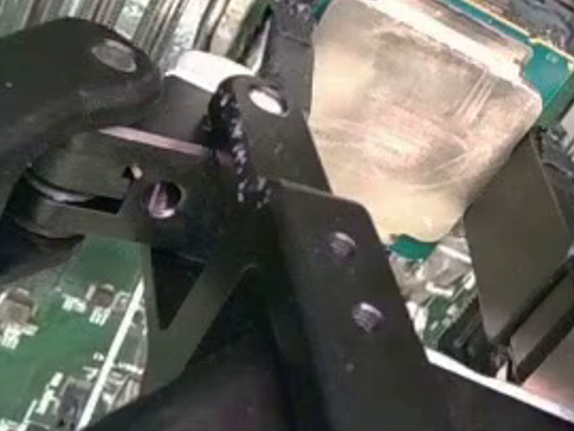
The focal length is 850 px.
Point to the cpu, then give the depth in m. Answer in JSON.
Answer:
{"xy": [411, 81], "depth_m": 0.142}

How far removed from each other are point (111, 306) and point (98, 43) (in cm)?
10.5

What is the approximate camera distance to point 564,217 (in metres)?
0.129

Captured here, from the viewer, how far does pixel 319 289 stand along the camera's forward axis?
8.0 centimetres

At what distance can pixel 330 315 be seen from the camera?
0.077m

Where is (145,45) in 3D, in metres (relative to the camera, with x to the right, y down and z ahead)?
(-0.027, -0.032, 0.160)

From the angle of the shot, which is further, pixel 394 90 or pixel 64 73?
pixel 394 90

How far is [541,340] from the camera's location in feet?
0.400

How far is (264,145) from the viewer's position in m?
0.103

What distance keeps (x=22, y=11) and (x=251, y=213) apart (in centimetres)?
8.5

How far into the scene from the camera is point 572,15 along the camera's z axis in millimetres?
152

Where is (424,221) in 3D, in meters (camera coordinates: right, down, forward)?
(0.026, 0.001, 0.159)

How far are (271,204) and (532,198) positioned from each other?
6.4cm

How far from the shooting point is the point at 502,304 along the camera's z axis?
5.32 inches

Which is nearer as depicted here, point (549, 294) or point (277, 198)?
point (277, 198)

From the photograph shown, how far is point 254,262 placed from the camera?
0.090 metres

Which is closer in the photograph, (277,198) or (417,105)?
(277,198)
